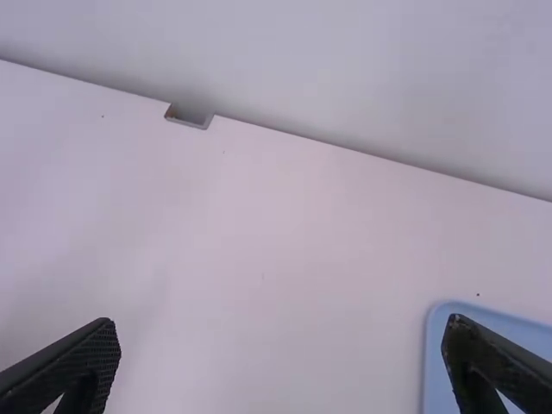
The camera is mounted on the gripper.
How far forward until the jaws are level with the blue tray at pixel (533, 335), in centimetres? Round it. Just the number.

21

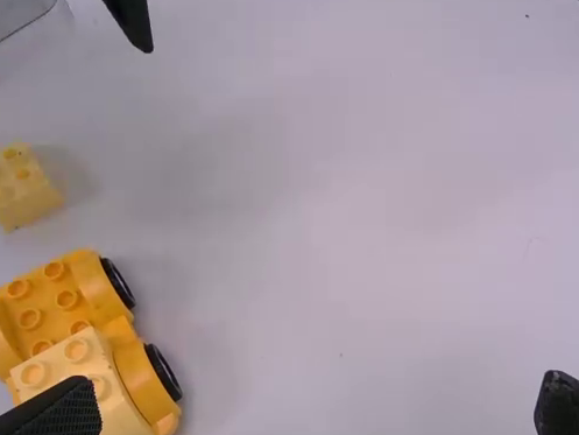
How far forward until the jaws are level with the paler yellow block at pixel (9, 182), in centimetres? Round it. Just the number.

14

